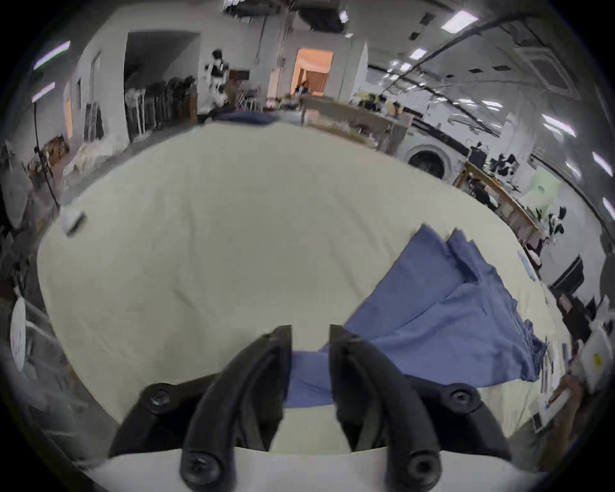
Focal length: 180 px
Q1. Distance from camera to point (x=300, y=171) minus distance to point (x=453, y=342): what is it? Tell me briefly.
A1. About 8.6 inches further away.

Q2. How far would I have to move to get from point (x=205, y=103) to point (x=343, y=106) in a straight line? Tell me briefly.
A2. The distance is about 162.2 inches.

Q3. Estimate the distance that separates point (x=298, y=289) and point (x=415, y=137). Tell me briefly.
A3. 59.4 inches

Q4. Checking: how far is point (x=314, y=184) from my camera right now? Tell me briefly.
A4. Approximately 15.5 inches.

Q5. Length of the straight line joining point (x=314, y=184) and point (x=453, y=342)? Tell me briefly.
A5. About 16.3 inches.

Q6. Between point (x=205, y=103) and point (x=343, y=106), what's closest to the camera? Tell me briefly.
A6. Closer: point (x=343, y=106)

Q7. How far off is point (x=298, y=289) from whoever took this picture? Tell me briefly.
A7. The camera is 8.6 inches from point (x=298, y=289).

